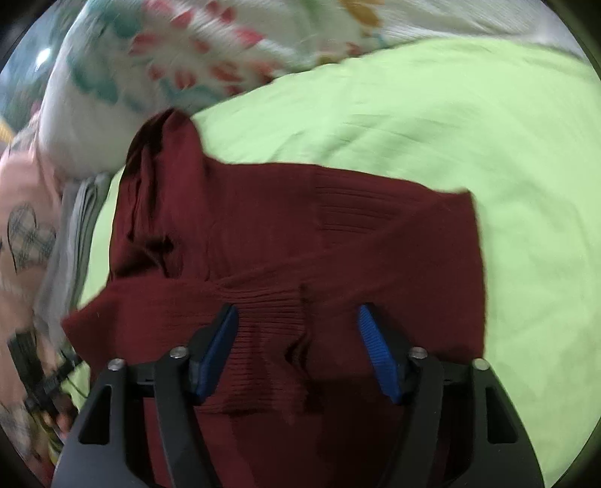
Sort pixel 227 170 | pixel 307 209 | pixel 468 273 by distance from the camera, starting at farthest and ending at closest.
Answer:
pixel 227 170, pixel 307 209, pixel 468 273

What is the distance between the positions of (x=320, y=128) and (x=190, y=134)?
178 millimetres

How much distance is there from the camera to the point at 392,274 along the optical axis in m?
0.114

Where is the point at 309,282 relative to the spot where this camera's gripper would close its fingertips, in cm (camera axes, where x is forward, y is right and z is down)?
(0.4, 0.6, -1.7)

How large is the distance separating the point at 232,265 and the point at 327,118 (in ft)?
0.470

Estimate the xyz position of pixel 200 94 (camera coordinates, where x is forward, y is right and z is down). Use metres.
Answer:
(0.271, -0.148, -0.234)

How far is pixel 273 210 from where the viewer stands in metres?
0.162

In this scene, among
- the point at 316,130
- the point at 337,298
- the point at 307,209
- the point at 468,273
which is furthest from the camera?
the point at 316,130

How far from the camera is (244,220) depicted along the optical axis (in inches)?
6.69

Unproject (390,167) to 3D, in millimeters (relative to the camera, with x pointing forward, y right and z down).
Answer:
(138, 62, -53)

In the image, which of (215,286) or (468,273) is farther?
(215,286)

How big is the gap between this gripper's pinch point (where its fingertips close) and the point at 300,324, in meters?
0.008

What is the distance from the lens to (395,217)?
12.2cm

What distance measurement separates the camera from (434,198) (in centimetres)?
11.1

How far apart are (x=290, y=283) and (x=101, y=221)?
1.659ft

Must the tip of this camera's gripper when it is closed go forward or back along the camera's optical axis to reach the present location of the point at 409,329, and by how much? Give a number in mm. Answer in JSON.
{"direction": "back", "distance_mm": 29}

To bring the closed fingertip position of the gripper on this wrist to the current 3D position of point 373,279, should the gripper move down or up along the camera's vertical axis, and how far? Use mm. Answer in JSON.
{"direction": "up", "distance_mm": 19}

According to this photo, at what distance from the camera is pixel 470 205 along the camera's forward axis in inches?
3.99

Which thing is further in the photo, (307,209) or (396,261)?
(307,209)

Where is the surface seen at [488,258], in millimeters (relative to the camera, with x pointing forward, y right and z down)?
(92, 102, 5)

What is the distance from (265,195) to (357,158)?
0.241 ft

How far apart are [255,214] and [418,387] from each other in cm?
14.9

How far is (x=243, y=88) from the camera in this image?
26.7 cm

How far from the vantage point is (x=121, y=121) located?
0.951ft

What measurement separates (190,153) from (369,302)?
23.6 centimetres

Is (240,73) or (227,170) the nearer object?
(227,170)

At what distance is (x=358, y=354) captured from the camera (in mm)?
110
